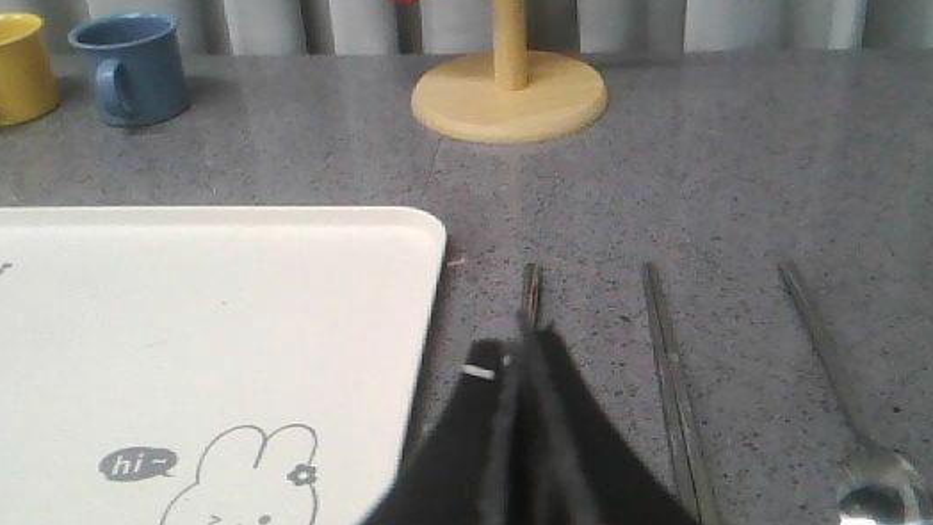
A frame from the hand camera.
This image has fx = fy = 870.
1. how far to the spoon from gripper tips in each direction
Report lengths in m. Just the number. Use signs: + is left and down and forward.
[-0.139, 0.166, 0.168]
2. How much farther forward along the gripper's axis is the tray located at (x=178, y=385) than the fingertips? Report lengths in m. Just the number.
0.246
3. Whether the tray is to the gripper's right. True or false?
False.
